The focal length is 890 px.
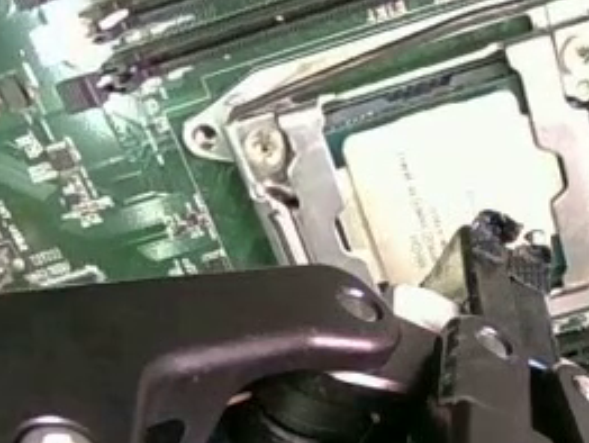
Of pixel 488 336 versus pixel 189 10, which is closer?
pixel 488 336

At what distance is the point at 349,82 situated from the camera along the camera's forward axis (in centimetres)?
19.1

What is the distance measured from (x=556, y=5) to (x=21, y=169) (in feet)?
0.398

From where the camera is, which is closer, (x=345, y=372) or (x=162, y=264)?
(x=345, y=372)

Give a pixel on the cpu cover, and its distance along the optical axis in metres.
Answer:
(302, 181), 0.196 metres

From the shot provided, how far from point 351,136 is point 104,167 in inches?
2.23

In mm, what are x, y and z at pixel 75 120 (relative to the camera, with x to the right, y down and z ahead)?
(-46, -21, 204)

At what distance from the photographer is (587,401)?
0.380 feet

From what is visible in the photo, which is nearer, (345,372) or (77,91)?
(345,372)

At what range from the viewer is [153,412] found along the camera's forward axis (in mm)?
88

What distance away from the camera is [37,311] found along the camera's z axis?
8.8 cm

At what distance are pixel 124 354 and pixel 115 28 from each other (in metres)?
0.119

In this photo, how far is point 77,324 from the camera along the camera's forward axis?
89mm

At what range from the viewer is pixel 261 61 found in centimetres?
19.3

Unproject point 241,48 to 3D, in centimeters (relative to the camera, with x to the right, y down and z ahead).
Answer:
(-1.0, -3.5, 19.3)

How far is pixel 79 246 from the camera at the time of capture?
21.6 cm

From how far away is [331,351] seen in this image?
4.20 inches

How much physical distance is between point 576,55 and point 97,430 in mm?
139
